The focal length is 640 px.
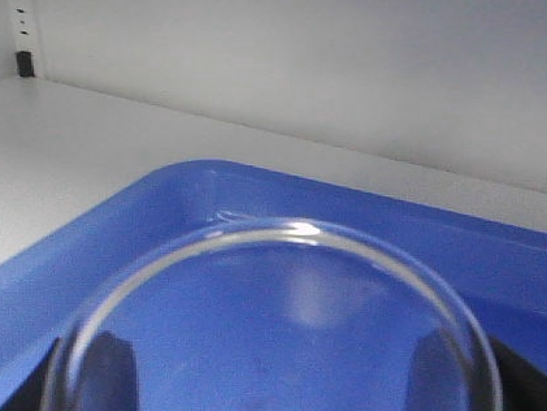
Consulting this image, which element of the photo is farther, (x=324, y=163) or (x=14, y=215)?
(x=324, y=163)

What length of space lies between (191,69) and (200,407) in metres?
0.42

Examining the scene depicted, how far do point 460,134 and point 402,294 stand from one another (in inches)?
12.94

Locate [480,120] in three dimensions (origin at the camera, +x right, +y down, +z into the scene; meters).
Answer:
(0.131, -0.054, 0.409)

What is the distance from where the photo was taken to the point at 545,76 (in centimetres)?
38.0

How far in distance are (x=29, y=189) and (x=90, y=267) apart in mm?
133

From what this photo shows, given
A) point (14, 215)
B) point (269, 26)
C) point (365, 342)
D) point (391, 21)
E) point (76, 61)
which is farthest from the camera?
point (76, 61)

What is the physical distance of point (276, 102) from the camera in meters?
0.48

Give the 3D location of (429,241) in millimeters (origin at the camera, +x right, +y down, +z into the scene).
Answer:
(75, 17, 308)

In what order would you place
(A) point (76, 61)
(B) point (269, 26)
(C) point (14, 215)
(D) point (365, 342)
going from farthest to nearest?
1. (A) point (76, 61)
2. (B) point (269, 26)
3. (C) point (14, 215)
4. (D) point (365, 342)

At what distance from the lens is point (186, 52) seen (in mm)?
505

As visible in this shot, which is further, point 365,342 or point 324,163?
point 324,163

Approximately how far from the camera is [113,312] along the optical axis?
0.10m

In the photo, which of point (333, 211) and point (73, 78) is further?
point (73, 78)

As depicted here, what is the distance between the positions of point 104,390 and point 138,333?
12 millimetres

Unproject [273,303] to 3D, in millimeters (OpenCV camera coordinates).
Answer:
(0, 18, 117)

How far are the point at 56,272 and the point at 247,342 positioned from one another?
0.18 m

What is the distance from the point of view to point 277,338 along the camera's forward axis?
118mm

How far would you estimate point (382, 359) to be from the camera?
11.4 centimetres

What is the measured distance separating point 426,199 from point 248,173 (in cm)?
11.5

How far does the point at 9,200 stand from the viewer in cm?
38.7

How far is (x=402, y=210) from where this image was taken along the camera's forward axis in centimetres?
31.5

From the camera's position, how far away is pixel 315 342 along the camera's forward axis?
11.8 centimetres
